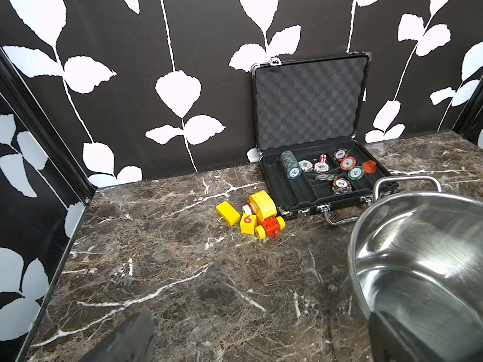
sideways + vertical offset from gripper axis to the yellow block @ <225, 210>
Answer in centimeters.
left 7.6 centimetres; down 17.4 centimetres
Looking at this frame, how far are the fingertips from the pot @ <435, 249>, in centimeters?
about 38.4 centimetres
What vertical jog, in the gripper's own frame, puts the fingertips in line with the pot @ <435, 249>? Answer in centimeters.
down 14.6 centimetres
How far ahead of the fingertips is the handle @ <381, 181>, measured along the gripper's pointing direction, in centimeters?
about 23.7 centimetres
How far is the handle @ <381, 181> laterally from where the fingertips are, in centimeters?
right 17.8 centimetres
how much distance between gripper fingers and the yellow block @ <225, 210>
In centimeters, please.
about 42.3 centimetres
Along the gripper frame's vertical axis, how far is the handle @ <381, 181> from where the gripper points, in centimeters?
down 4.4 centimetres
